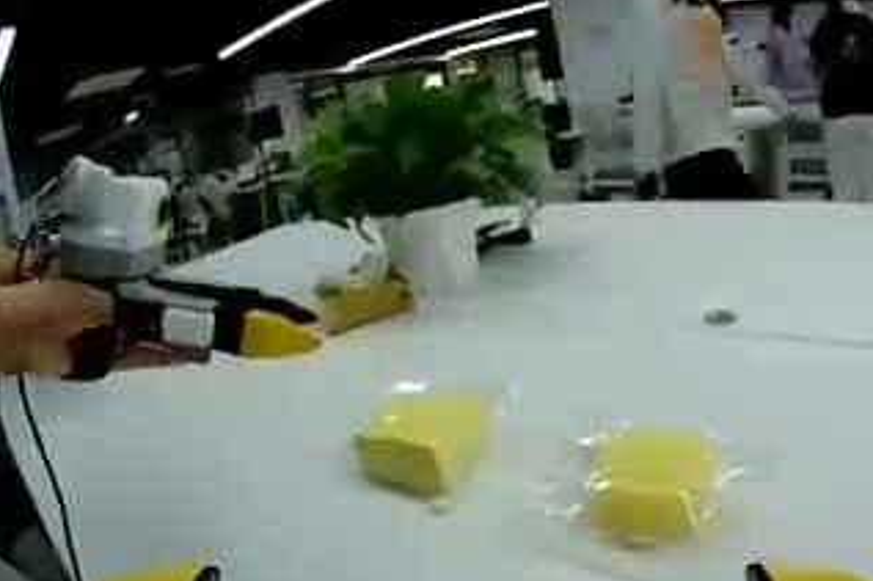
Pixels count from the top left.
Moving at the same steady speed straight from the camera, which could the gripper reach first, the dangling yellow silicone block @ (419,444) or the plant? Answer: the dangling yellow silicone block
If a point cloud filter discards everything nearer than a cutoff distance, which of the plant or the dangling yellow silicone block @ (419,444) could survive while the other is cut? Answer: the plant
